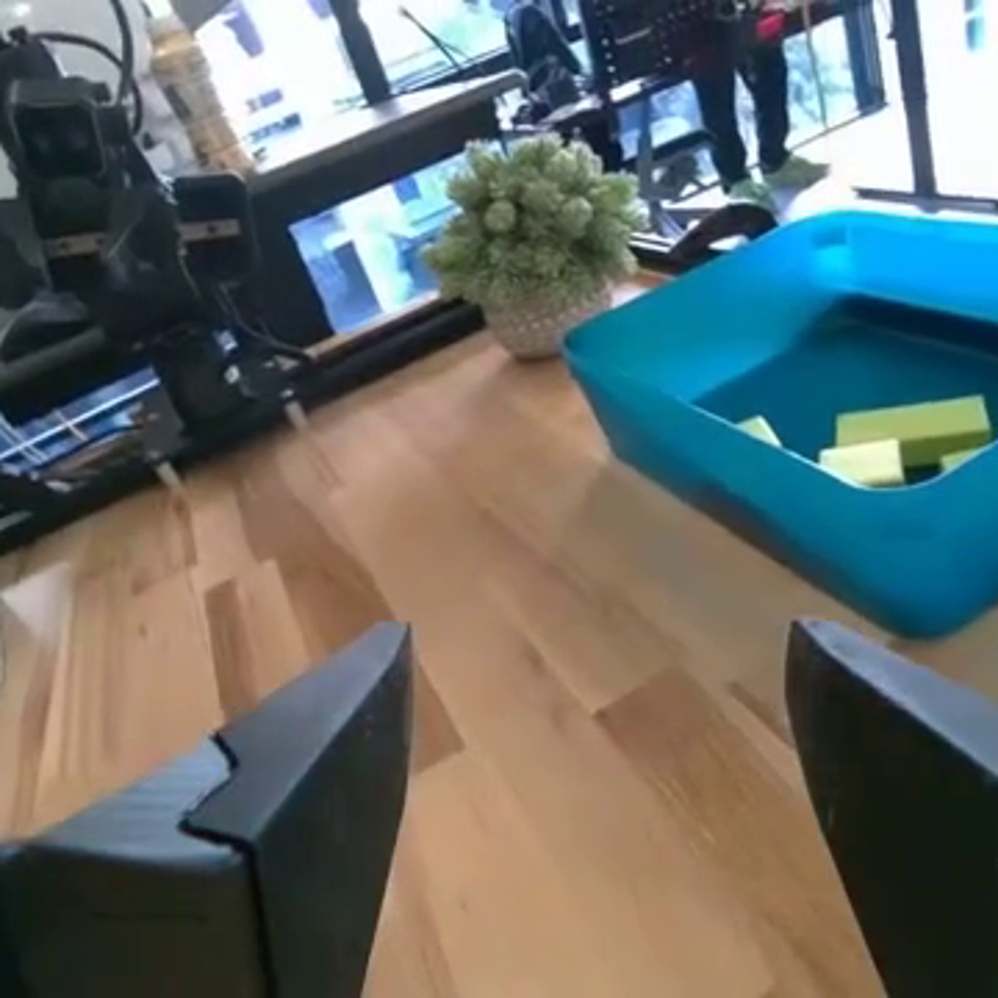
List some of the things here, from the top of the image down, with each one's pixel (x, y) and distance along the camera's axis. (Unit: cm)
1. potted green plant: [539, 239]; 57.6 cm
2. yellow-green block: [927, 433]; 37.5 cm
3. yellow-green block: [869, 464]; 34.5 cm

